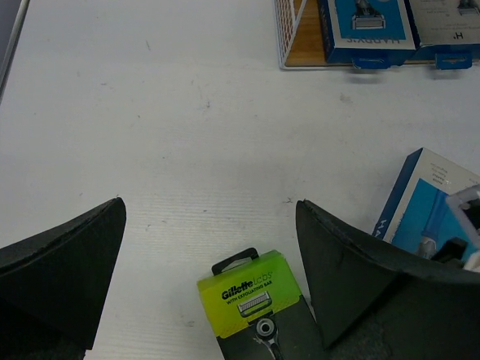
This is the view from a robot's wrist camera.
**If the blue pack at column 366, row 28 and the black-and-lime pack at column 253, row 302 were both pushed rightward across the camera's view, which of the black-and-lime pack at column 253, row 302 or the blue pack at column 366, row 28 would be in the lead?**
the blue pack

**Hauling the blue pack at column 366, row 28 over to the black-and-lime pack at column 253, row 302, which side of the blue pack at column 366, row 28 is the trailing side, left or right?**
right

